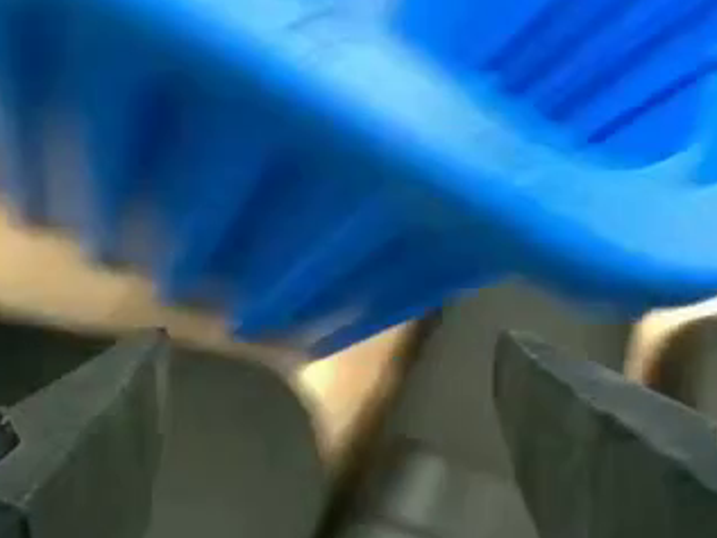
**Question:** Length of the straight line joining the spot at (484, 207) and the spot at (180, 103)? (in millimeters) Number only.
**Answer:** 64

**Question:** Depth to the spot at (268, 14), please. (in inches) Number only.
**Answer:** 4.3

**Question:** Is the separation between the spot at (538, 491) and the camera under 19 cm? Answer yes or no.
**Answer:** Yes

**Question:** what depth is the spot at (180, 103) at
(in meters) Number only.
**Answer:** 0.142

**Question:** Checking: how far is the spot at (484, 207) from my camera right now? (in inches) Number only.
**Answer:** 4.7

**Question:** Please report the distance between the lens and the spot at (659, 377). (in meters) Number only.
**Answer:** 0.344

